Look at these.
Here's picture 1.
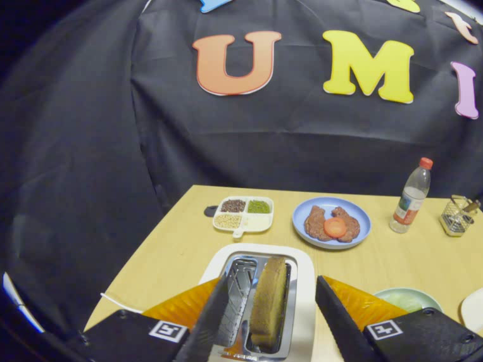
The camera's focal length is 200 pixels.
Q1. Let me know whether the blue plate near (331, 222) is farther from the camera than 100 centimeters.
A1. no

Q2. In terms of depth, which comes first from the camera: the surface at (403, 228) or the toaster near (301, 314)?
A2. the toaster near (301, 314)

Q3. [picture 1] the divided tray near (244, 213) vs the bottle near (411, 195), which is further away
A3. the divided tray

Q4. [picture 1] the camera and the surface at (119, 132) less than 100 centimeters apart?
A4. yes

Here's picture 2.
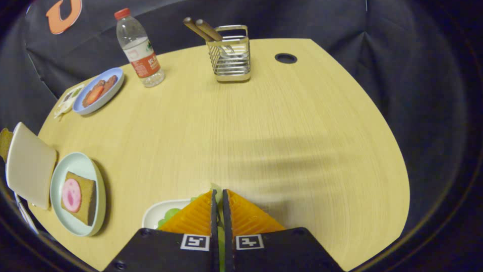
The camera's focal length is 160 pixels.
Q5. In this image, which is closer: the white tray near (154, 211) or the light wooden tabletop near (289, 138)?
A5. the white tray

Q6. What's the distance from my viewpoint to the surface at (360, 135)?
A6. 21.3 centimeters

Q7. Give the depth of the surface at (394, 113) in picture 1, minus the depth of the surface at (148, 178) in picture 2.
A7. 36.0 centimeters

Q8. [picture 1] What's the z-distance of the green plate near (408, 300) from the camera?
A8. 20.5 centimeters

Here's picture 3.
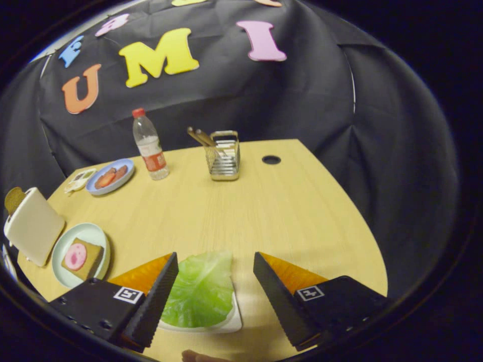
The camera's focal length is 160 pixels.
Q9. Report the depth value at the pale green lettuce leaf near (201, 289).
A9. 15.7 centimeters

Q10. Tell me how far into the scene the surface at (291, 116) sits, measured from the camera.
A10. 64.2 centimeters

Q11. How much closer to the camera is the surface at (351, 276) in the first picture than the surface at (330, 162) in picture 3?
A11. 41.9 centimeters

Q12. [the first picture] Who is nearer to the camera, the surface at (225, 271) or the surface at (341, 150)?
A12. the surface at (225, 271)

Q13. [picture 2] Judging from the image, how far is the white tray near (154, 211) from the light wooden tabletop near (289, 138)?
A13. 21.3 centimeters

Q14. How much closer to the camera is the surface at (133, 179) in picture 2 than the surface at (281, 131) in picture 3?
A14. 49.7 centimeters

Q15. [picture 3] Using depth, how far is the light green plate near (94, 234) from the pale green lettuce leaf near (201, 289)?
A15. 27.9 centimeters

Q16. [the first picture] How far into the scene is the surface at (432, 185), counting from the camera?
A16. 60.5 centimeters

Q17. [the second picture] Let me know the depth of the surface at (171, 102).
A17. 29.2 centimeters

